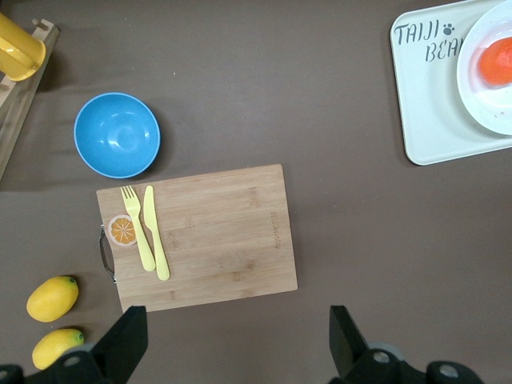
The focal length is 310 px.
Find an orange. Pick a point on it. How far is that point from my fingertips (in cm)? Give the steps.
Where the fingertips would meet: pixel (239, 312), depth ≈ 16.4 cm
Orange: pixel (496, 62), depth ≈ 52.7 cm
Ahead = object depth - fingertip depth = 52.7 - 16.4 = 36.3 cm
Right of the fingertips ≈ 41.7 cm
Down from the fingertips ≈ -29.1 cm
Total distance = √(ahead² + right² + down²) = √(36.3² + 41.7² + (-29.1)²) = 62.5 cm
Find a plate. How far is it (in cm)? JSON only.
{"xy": [487, 110], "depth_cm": 56.5}
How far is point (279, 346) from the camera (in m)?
0.609
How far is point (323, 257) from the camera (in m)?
0.588
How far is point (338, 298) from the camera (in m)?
0.601
